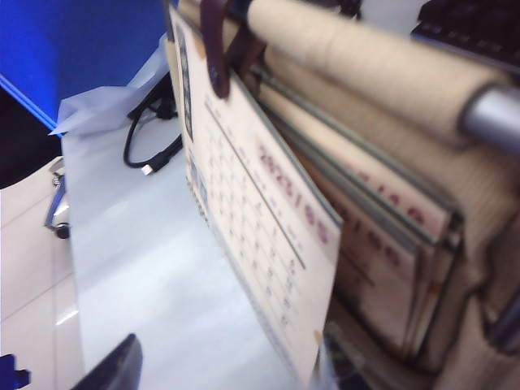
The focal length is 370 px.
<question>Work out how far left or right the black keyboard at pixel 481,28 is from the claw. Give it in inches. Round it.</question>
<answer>6 inches to the right</answer>
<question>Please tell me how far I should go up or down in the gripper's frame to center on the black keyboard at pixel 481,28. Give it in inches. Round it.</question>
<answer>2 inches up</answer>
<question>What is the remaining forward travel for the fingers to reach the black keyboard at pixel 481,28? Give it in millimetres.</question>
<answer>193 millimetres</answer>
